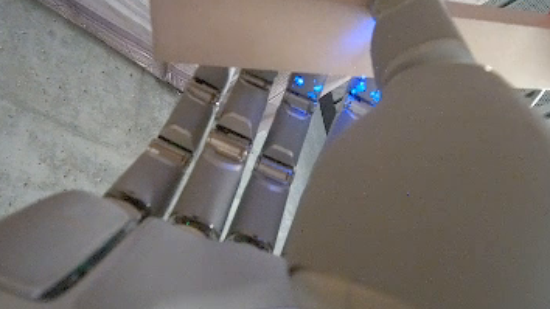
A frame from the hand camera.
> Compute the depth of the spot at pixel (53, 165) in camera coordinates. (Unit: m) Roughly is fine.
0.59 metres, roughly.
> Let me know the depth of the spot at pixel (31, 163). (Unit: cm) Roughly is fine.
It's about 56 centimetres away.
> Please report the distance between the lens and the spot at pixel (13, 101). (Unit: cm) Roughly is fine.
It's 58 centimetres away.
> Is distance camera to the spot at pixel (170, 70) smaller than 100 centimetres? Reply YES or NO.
YES
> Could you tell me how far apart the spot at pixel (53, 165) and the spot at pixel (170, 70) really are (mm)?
That's roughly 319 millimetres.
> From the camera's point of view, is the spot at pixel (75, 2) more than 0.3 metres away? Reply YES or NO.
YES
